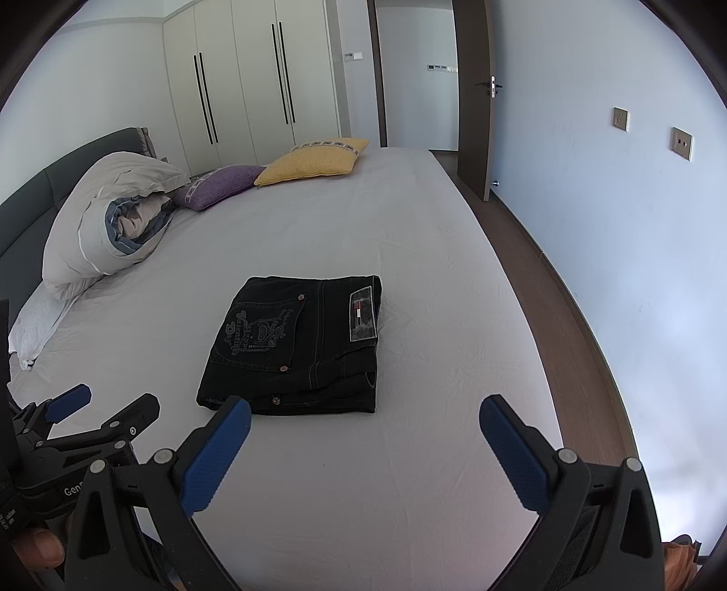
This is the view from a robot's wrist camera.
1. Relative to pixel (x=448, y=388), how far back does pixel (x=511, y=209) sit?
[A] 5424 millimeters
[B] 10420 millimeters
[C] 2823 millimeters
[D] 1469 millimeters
D
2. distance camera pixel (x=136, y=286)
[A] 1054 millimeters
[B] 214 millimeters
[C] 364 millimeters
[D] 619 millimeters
D
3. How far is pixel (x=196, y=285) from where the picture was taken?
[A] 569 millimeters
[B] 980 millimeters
A
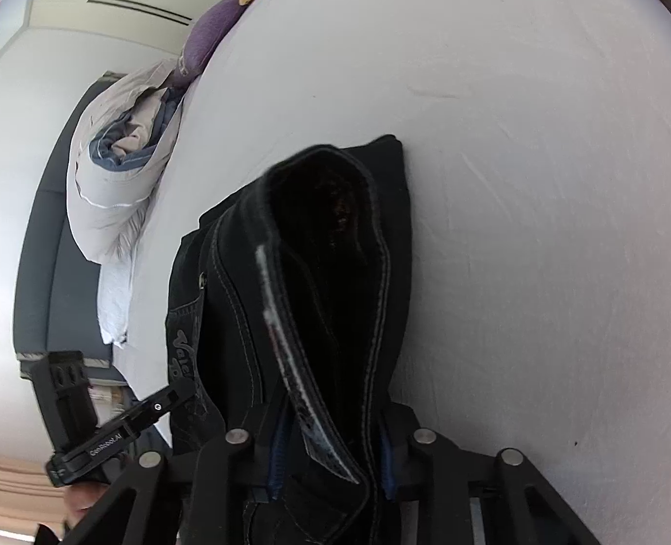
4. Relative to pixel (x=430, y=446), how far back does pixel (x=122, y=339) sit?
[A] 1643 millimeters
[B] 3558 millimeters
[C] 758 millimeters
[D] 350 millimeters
C
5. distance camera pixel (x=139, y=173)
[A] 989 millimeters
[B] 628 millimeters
B
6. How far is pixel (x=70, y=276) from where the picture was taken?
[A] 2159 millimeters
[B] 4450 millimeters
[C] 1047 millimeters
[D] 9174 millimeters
C
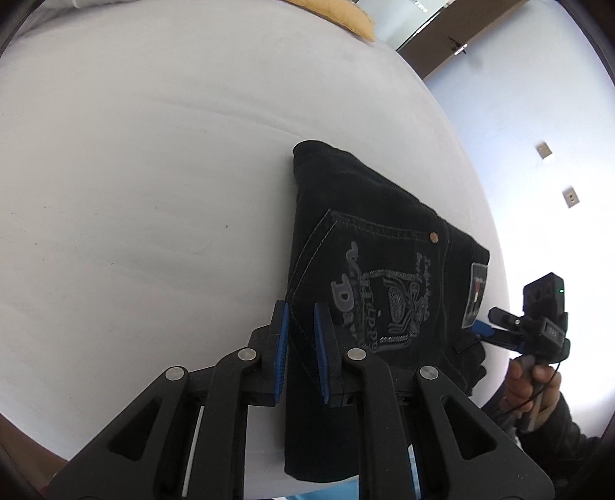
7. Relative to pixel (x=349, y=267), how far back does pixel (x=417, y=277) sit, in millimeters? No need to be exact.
20 millimeters
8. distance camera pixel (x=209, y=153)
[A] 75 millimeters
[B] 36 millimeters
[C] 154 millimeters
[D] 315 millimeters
C
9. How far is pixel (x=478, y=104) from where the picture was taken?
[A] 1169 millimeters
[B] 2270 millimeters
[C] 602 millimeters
A
